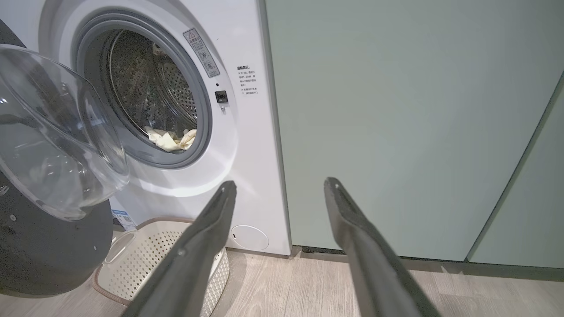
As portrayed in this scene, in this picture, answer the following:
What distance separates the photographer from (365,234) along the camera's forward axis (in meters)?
0.071

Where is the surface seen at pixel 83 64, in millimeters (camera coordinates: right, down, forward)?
(-408, -199, 426)

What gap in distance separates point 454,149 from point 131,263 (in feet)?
2.643

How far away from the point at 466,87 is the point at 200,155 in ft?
1.683

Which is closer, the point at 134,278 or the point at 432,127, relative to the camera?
the point at 432,127

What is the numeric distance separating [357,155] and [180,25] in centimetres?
37.9

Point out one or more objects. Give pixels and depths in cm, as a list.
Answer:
- clothes [169, 140]: 56.5 cm
- basket [145, 260]: 61.6 cm

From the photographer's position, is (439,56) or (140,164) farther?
(140,164)

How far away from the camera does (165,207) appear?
0.600 m

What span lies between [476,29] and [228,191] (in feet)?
1.249

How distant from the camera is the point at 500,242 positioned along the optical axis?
44.0 cm

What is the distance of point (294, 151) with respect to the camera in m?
0.414

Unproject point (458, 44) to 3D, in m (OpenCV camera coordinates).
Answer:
(0.248, -0.157, 0.275)

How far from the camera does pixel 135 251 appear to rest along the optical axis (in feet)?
1.927

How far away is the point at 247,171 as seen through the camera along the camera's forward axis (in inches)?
18.25

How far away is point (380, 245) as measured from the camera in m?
0.066

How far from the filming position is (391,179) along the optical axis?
408 mm

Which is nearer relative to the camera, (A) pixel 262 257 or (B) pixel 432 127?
(B) pixel 432 127
